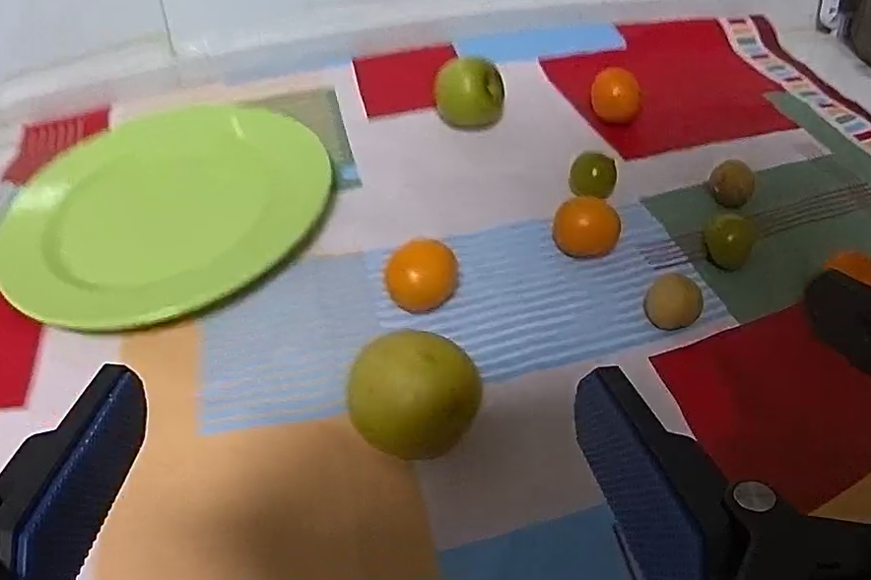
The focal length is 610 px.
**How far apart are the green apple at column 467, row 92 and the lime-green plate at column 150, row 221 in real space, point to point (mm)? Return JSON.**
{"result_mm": 222}

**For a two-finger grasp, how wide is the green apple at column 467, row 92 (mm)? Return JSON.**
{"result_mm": 48}

